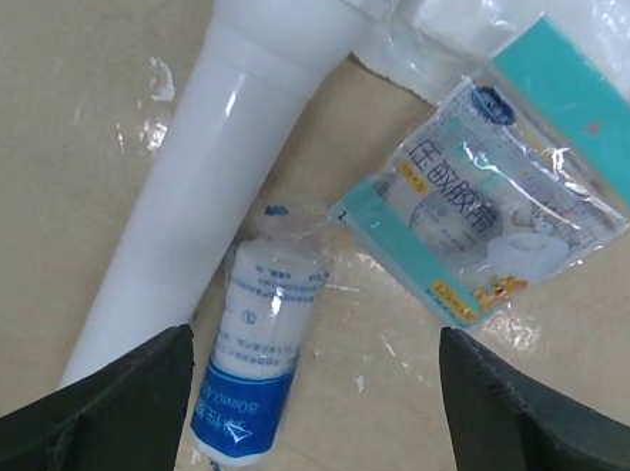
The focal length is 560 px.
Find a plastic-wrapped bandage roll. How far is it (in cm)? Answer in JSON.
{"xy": [254, 356], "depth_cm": 18.9}
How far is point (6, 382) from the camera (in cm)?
23.0
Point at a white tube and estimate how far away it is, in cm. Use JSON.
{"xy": [215, 140], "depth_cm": 16.1}
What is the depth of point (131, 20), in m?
0.185
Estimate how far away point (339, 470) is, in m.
0.242
